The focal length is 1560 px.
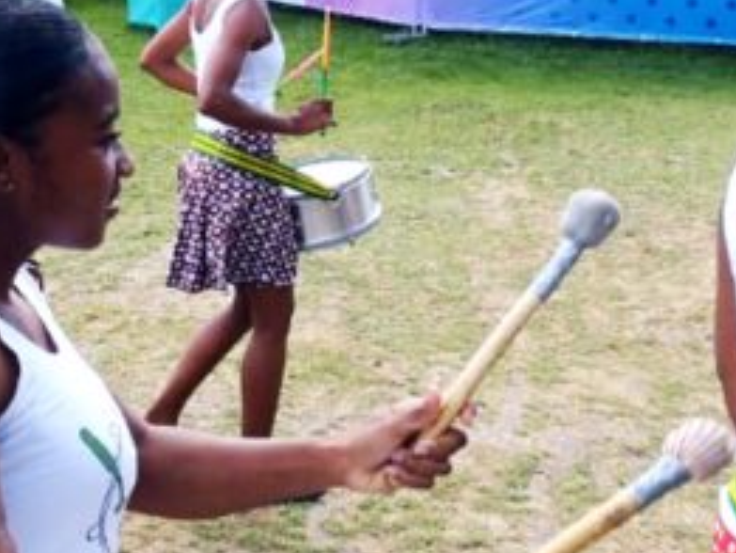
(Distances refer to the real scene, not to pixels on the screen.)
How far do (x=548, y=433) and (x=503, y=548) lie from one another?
889 mm

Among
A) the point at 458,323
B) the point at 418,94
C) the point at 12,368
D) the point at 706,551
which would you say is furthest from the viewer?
the point at 418,94

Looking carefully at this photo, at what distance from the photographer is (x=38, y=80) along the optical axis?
1.73 metres

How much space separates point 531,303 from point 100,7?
14.0 meters

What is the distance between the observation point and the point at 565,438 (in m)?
5.40

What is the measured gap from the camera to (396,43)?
12.8m

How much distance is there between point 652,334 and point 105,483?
15.7 ft

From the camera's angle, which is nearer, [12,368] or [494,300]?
[12,368]

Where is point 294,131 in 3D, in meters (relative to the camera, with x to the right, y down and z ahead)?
(-0.22, -0.44, 4.72)

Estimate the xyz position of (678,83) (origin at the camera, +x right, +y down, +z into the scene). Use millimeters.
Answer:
(2265, -1419, 11439)

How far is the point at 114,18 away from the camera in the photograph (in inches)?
579

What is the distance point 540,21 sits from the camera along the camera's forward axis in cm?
1259

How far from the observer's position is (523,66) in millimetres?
12025

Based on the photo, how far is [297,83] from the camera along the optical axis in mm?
10924

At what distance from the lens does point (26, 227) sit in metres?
1.80

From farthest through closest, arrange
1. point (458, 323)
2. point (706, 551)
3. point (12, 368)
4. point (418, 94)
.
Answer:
point (418, 94), point (458, 323), point (706, 551), point (12, 368)

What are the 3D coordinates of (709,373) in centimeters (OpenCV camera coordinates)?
(129, 36, 603)

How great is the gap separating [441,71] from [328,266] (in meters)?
4.82

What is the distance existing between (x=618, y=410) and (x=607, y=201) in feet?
10.9

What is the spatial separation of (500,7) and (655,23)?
4.22 feet

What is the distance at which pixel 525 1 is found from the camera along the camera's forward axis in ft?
41.3

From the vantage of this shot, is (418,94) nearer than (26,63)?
No

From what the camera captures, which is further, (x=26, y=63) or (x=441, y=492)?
(x=441, y=492)
